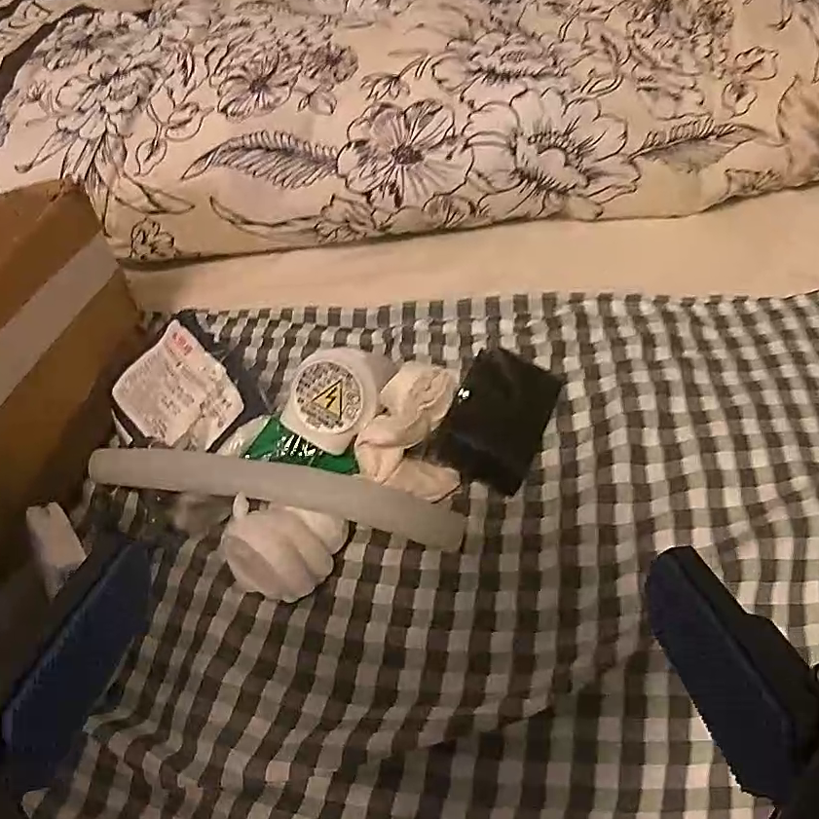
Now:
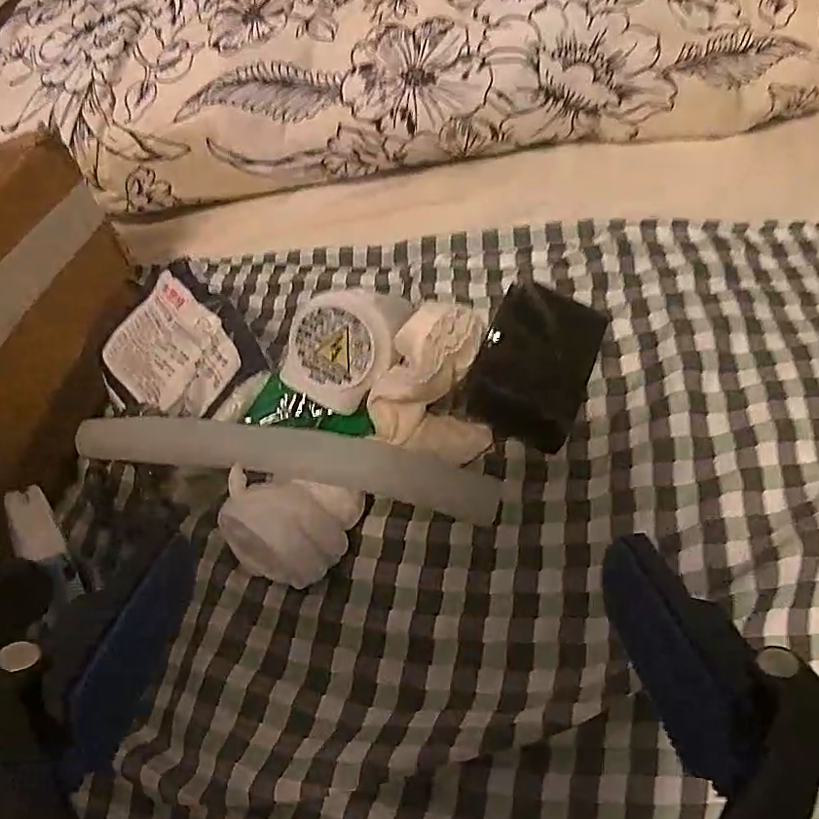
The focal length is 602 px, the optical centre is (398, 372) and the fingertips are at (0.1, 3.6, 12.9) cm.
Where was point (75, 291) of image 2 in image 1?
[89, 334]
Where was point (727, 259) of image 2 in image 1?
[673, 330]
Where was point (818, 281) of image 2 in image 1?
[755, 350]
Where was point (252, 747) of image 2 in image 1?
[246, 736]
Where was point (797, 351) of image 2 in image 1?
[729, 411]
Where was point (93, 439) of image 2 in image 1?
[104, 466]
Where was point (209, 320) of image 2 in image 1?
[215, 368]
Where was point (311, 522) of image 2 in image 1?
[303, 545]
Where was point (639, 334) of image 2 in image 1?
[590, 395]
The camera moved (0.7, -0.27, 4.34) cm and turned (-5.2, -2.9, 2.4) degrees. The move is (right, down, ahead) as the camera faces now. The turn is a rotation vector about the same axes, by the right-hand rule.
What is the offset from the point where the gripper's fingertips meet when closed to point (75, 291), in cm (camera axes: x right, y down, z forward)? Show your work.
Same point in image 1: (89, 334)
Lens distortion: too large to triangulate
Depth by eye ≈ 30.6 cm
Right of the camera ≈ -18.5 cm
Down from the camera ≈ -4.6 cm
Offset = (right, down, depth) − fingertips = (-18.5, -4.6, 30.6) − (0.1, 3.6, 12.9) = (-18.6, -8.2, 17.7) cm
Between the fingers? no
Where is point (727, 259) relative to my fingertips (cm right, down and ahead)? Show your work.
Same point in image 1: (673, 330)
Lens distortion: too large to triangulate
Depth by eye ≈ 28.0 cm
Right of the camera ≈ 17.4 cm
Down from the camera ≈ -6.0 cm
Offset = (right, down, depth) − fingertips = (17.4, -6.0, 28.0) − (0.1, 3.6, 12.9) = (17.3, -9.6, 15.1) cm
Between the fingers? no
